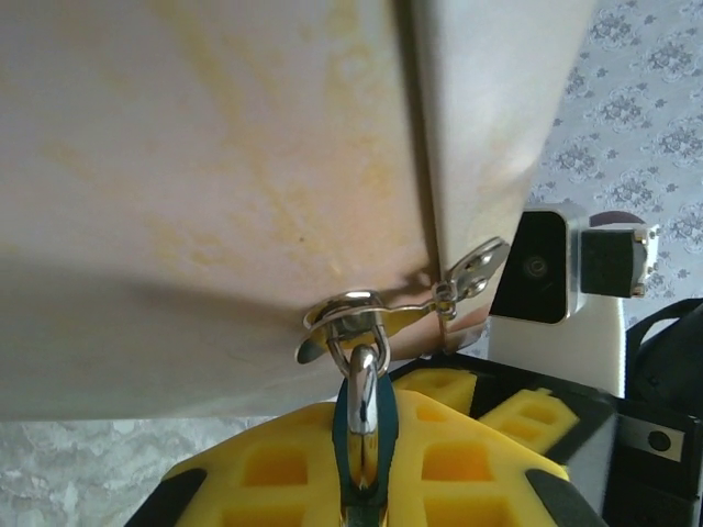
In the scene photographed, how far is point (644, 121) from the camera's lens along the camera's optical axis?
0.570 meters

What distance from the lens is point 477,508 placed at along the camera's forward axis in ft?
0.193

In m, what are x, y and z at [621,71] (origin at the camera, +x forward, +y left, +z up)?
(0.581, -0.371, 0.261)

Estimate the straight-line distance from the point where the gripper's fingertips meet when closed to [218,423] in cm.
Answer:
16.4

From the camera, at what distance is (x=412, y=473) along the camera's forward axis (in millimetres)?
63

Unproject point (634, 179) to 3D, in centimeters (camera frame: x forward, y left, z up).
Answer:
(56.9, -38.1, 11.2)

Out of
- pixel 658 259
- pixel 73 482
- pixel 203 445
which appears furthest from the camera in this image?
pixel 658 259

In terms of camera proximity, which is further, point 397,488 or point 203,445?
point 203,445

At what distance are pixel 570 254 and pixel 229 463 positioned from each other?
0.131 metres

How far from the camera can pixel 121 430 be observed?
17.2 centimetres

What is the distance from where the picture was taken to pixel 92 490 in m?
0.157

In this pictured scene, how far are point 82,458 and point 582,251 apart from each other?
19.4 cm

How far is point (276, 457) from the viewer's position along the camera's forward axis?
0.236ft

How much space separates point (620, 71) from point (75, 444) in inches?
28.08

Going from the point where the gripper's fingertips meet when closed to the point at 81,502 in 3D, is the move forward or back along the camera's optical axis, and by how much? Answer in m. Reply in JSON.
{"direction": "forward", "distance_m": 0.060}

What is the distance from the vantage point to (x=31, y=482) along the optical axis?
0.137 m

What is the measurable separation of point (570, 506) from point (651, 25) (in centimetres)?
73.2

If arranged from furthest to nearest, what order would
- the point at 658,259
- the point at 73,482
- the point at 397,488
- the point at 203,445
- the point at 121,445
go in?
the point at 658,259, the point at 203,445, the point at 121,445, the point at 73,482, the point at 397,488

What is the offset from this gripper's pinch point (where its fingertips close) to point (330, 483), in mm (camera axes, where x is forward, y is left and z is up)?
(-31, 5, 3)

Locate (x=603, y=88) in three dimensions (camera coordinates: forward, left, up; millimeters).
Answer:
(586, -350, 241)

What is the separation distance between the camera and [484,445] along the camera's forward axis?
0.071 m

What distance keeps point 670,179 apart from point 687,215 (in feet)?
0.168

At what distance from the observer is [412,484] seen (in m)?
0.061

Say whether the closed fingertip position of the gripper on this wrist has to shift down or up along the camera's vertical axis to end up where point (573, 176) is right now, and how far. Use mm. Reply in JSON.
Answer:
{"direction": "up", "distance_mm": 155}

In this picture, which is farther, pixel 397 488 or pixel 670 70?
pixel 670 70

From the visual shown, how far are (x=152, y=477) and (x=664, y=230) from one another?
0.635 metres

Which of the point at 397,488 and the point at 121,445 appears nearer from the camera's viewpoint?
the point at 397,488
